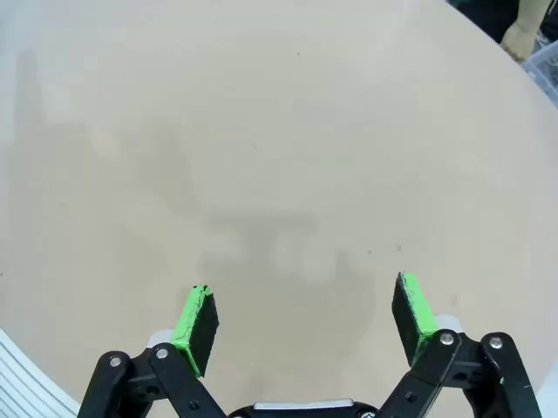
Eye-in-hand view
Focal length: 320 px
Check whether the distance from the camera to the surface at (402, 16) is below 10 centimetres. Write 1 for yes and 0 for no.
0
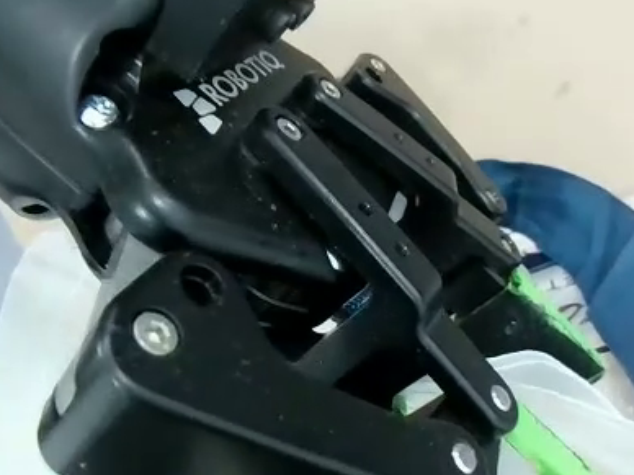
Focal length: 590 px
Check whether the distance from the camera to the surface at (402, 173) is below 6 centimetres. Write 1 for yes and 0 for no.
0
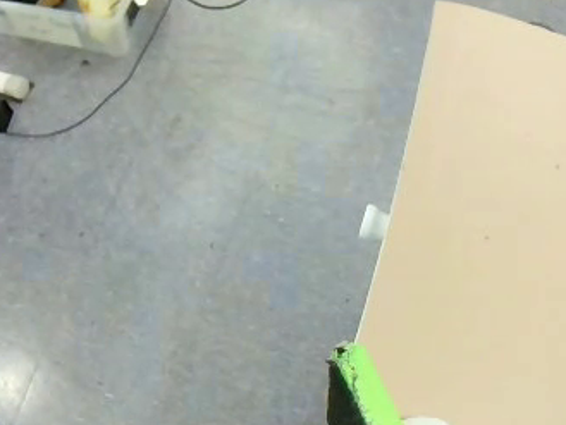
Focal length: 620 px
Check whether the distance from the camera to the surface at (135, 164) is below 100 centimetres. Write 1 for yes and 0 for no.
0
